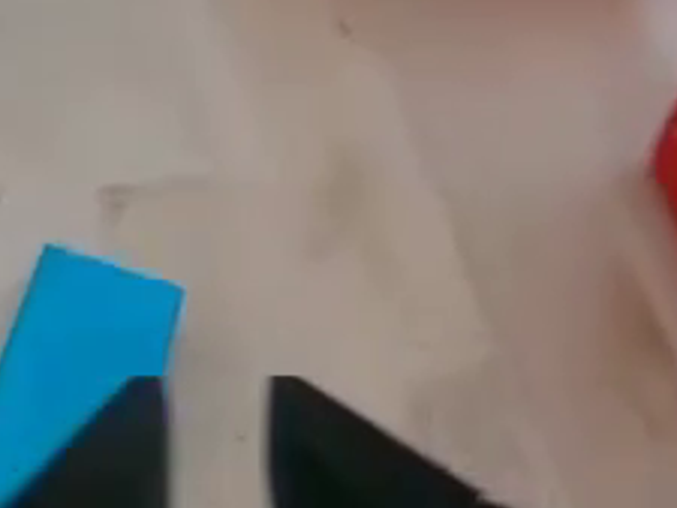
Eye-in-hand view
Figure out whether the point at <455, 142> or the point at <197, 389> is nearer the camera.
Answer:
point at <197, 389>
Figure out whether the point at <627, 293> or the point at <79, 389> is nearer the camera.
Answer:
point at <79, 389>
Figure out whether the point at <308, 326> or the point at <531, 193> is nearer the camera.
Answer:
point at <308, 326>
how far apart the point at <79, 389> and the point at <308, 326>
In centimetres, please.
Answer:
6.5
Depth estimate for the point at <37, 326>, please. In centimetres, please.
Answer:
20.4
